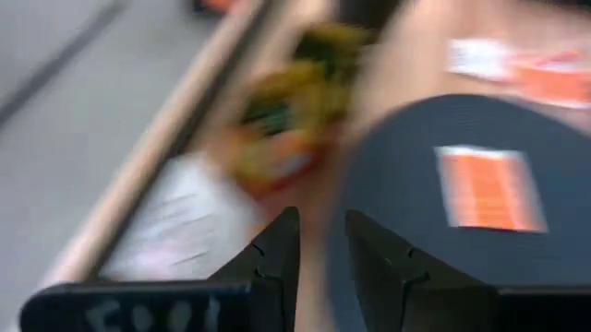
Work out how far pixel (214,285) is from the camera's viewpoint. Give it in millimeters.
Depth: 36 mm.
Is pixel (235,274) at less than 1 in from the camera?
no
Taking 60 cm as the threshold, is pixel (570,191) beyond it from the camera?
no
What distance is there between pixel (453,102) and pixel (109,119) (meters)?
My estimate is 1.332 m.
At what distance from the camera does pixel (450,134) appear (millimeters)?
Roughly 292 mm.
